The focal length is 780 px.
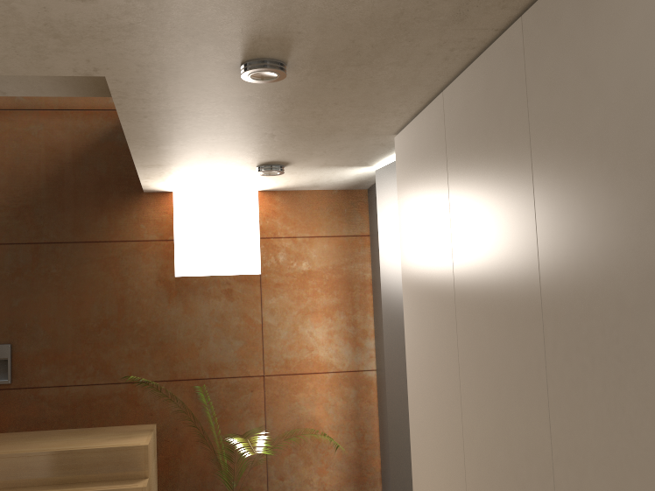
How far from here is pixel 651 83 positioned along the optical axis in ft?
6.02

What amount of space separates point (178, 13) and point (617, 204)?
1.42 meters

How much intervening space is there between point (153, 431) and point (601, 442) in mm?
3424

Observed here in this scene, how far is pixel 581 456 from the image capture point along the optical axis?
2.21 m

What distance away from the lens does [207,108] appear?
11.3ft

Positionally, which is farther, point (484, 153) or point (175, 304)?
point (175, 304)

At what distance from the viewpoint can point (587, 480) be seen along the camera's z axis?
85.6 inches

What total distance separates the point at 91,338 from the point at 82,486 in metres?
1.35

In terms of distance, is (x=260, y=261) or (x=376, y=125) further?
(x=260, y=261)

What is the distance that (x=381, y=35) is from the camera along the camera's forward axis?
268 cm

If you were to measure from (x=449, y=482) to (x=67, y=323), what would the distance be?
3009mm

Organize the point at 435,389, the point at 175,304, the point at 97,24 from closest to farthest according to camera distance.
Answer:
the point at 97,24 → the point at 435,389 → the point at 175,304

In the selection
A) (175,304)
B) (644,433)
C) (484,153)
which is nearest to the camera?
(644,433)

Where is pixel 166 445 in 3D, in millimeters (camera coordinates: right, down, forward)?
(-1093, 1358, 5257)

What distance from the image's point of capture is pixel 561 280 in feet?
7.53

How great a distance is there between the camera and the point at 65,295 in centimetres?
525

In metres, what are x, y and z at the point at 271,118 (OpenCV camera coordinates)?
(-0.27, -0.60, 3.67)

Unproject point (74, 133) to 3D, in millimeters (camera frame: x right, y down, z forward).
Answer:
(-1757, -779, 5382)

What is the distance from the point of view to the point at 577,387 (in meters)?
2.22

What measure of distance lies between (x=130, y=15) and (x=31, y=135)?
3.24 metres

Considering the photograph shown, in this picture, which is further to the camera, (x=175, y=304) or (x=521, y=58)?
(x=175, y=304)

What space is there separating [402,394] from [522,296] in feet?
6.83

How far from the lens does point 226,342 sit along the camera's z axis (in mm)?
5400
